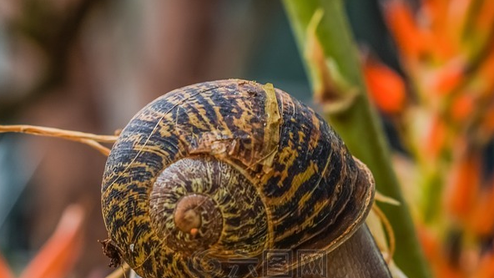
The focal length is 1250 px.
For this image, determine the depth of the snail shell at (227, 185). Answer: Its depth is about 14 centimeters.
